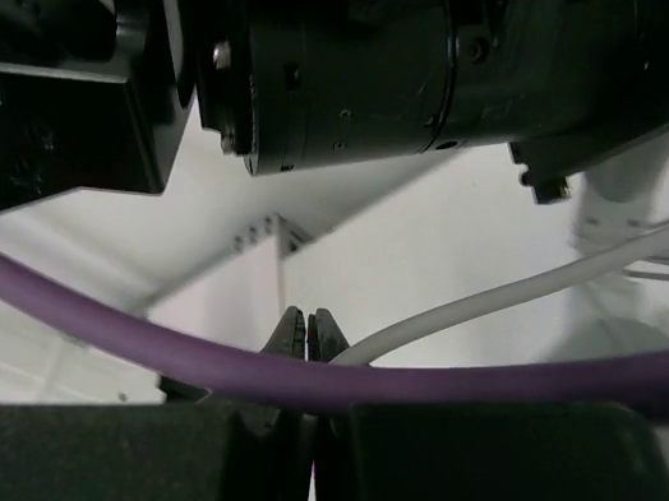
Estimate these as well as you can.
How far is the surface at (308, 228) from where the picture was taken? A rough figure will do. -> I'd estimate 0.77 metres.
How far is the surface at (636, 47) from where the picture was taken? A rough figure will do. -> I'd estimate 0.12 metres.
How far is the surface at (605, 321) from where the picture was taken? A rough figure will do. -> I'd estimate 0.39 metres.
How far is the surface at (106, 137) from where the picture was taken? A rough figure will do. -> I'd estimate 0.10 metres.
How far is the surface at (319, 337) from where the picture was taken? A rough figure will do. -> I'd estimate 0.11 metres.
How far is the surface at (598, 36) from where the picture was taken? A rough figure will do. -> I'd estimate 0.12 metres.
